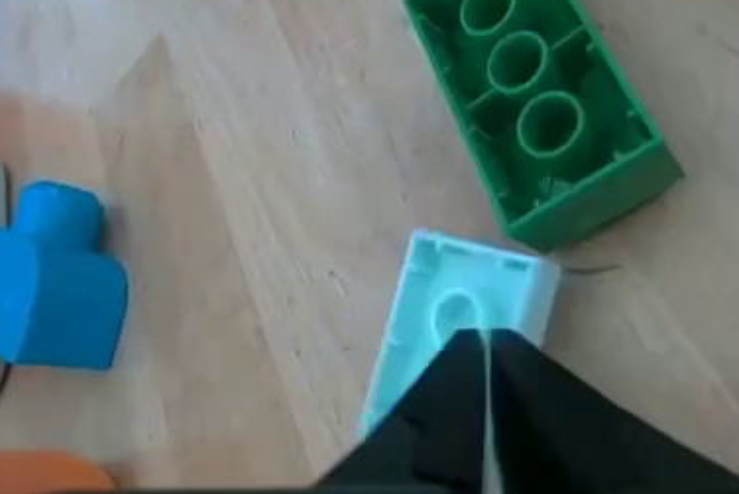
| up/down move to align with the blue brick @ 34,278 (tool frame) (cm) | 2.3 down |
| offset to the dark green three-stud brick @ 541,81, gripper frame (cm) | 1.3 to the right / 4.2 up / 2.7 forward |
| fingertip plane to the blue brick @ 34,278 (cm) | 8.2 |
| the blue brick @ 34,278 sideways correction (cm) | 12.9 to the left |
